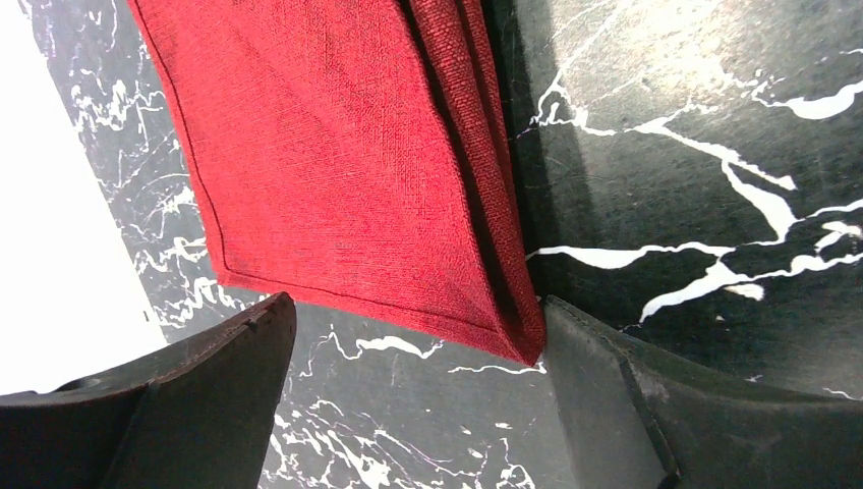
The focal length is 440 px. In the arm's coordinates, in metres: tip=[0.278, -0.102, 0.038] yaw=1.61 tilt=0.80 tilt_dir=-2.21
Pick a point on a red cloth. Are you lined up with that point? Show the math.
Red cloth: pixel (334, 99)
Going straight down, the gripper lands at: (449, 280)
Gap right in the image ≈ -0.052 m
Gap up in the image ≈ 0.061 m
Image right, in the arm's axes = (cos(yaw), sin(yaw)) = (cos(1.61), sin(1.61)) = (-0.039, 0.999)
Image up, in the arm's axes = (-sin(yaw), cos(yaw)) = (-0.999, -0.039)
Move = gap right · image right + gap up · image up = -0.052 · (-0.039, 0.999) + 0.061 · (-0.999, -0.039) = (-0.059, -0.054) m
Goal = tip + move = (0.278, -0.102) + (-0.059, -0.054) = (0.219, -0.156) m
Length of the move = √((-0.059)² + (-0.054)²) = 0.080 m
Lined up (within 0.02 m)? 0.080 ≥ 0.02, so no
